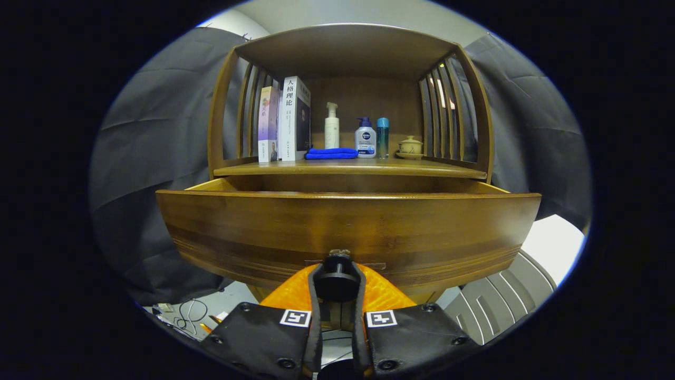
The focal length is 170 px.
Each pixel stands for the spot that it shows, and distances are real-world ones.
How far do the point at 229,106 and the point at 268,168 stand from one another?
84.7 cm

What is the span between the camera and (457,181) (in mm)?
295

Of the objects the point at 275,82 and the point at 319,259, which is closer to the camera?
the point at 319,259

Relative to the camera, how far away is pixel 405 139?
0.570 meters

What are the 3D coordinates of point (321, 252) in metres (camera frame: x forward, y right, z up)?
(0.157, -0.020, -0.060)

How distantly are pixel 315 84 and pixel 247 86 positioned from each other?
296mm

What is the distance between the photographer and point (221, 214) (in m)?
0.154

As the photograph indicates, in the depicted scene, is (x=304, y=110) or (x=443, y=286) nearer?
(x=443, y=286)

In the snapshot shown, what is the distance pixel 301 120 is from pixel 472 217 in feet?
1.546

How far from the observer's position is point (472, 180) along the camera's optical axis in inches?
10.11

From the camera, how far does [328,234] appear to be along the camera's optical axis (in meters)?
0.150

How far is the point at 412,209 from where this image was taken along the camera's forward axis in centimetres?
13.6

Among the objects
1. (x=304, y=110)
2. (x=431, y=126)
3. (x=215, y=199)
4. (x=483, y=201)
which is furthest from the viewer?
(x=431, y=126)

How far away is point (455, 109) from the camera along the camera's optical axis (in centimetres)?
30.2

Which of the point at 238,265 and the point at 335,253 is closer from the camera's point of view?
the point at 335,253

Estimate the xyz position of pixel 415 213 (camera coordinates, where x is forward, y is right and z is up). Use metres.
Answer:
(0.137, 0.063, -0.016)

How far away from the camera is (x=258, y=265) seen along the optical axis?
0.171m

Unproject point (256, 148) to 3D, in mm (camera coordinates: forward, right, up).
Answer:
(442, -251, 164)

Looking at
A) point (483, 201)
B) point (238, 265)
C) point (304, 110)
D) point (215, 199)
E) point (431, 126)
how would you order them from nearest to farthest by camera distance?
point (483, 201)
point (215, 199)
point (238, 265)
point (304, 110)
point (431, 126)

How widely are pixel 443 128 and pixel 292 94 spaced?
423 millimetres

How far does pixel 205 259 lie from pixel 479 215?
358 mm

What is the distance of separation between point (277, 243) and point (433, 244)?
0.154 metres

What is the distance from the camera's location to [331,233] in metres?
0.149
